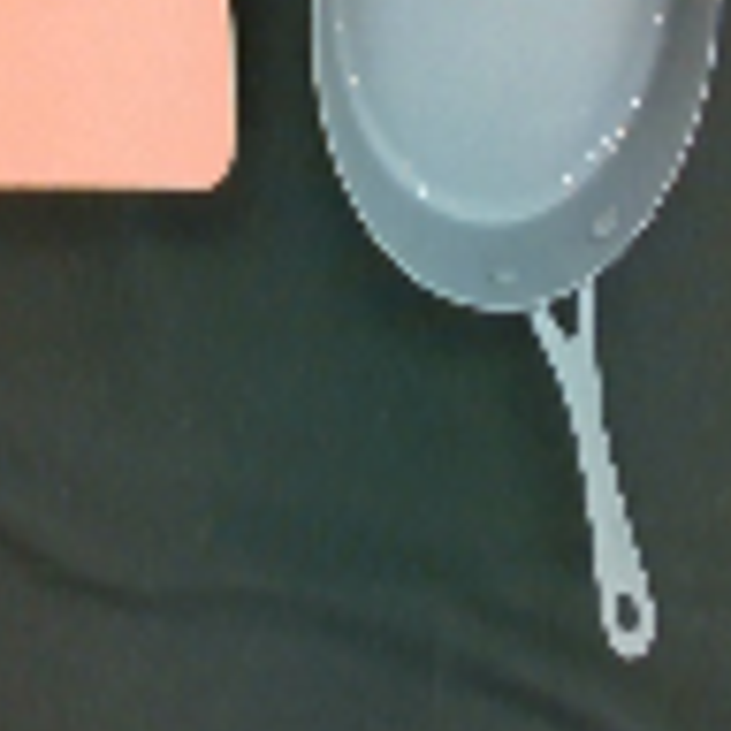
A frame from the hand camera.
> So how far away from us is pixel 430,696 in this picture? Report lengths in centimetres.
37.4 cm
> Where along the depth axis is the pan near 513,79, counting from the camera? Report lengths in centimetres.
30.0 cm
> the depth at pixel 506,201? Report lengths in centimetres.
30.9 cm
